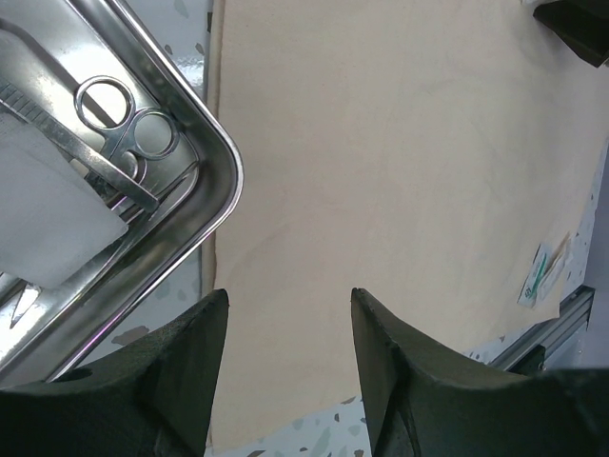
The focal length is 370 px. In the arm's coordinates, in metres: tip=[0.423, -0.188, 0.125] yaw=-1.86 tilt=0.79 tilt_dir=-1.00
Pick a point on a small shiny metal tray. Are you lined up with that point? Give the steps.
Small shiny metal tray: pixel (58, 43)
Where the gripper would land if it went straight down: (202, 231)
Gap right in the picture: about -0.061 m
Gap up in the picture: about 0.101 m
Picture right, in the arm's axes = (cos(yaw), sin(yaw)) = (cos(-1.86), sin(-1.86)) = (-0.285, -0.958)
Picture up, in the arm's axes = (-sin(yaw), cos(yaw)) = (0.958, -0.285)
Move = gap right * picture right + gap up * picture up = -0.061 * (-0.285, -0.958) + 0.101 * (0.958, -0.285) = (0.114, 0.030) m
Goal = tip + move = (0.423, -0.188) + (0.114, 0.030) = (0.537, -0.158) m
Distance to move = sqrt(0.114^2 + 0.030^2) = 0.118 m
Lined up (within 0.02 m)? 0.118 >= 0.02, so no
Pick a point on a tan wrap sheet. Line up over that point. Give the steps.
Tan wrap sheet: pixel (420, 140)
Where the gripper would land if it went straight down: (202, 231)
Gap right in the picture: about 0.200 m
Gap up in the picture: about 0.053 m
Picture right, in the arm's axes = (cos(yaw), sin(yaw)) = (cos(-1.86), sin(-1.86)) = (-0.285, -0.958)
Picture up, in the arm's axes = (-sin(yaw), cos(yaw)) = (0.958, -0.285)
Move = gap right * picture right + gap up * picture up = 0.200 * (-0.285, -0.958) + 0.053 * (0.958, -0.285) = (-0.006, -0.207) m
Goal = tip + move = (0.423, -0.188) + (-0.006, -0.207) = (0.417, -0.395) m
Distance to move = sqrt((-0.006)^2 + (-0.207)^2) = 0.207 m
Already lined up (within 0.02 m)? 0.207 >= 0.02, so no
